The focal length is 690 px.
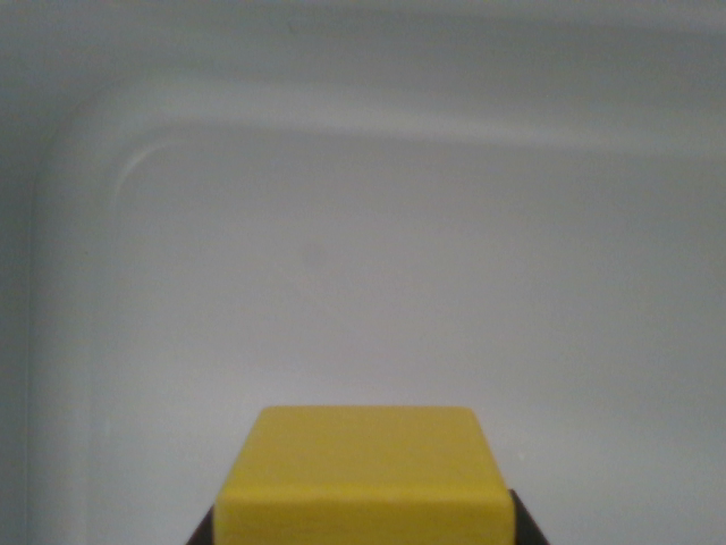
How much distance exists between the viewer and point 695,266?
15.03 inches

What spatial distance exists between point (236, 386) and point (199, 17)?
0.651ft

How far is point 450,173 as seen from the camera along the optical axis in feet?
1.24

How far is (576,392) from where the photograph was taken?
39.2 centimetres

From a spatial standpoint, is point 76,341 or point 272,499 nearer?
point 272,499

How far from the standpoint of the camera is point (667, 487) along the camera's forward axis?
1.308 ft

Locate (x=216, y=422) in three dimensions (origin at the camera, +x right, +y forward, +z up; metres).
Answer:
(-0.087, 0.398, -0.082)

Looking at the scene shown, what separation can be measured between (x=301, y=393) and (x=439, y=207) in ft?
0.43

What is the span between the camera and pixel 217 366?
0.39m

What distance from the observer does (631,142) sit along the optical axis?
1.223ft

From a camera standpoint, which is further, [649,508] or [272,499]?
[649,508]

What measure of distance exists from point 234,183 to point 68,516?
0.22 meters

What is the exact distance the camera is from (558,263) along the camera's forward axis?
15.07 inches

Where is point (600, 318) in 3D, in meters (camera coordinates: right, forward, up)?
(0.129, 0.387, -0.021)

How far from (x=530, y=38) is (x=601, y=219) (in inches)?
4.08

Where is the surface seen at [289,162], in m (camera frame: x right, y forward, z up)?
(-0.043, 0.377, 0.064)

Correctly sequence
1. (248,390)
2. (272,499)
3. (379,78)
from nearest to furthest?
1. (272,499)
2. (379,78)
3. (248,390)

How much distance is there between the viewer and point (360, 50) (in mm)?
364

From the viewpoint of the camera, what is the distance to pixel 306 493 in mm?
99

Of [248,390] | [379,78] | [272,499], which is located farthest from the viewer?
[248,390]

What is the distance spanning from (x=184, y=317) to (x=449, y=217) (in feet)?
0.52

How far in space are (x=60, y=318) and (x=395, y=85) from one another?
0.22m
